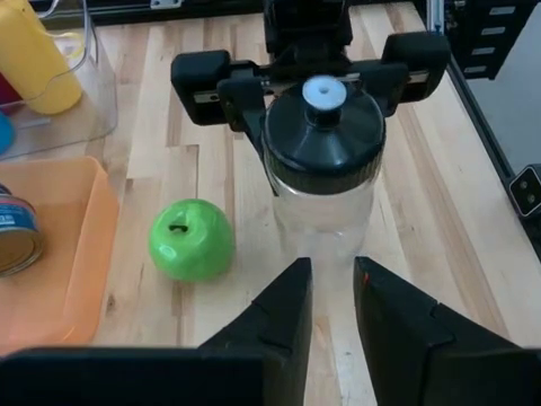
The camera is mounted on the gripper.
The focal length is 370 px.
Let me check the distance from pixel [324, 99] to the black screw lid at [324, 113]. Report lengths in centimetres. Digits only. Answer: 0.7
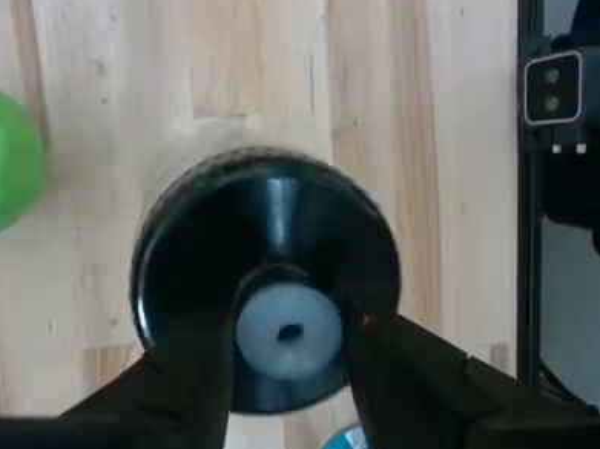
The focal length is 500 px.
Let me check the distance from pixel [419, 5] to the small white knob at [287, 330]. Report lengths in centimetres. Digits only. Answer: 30.5
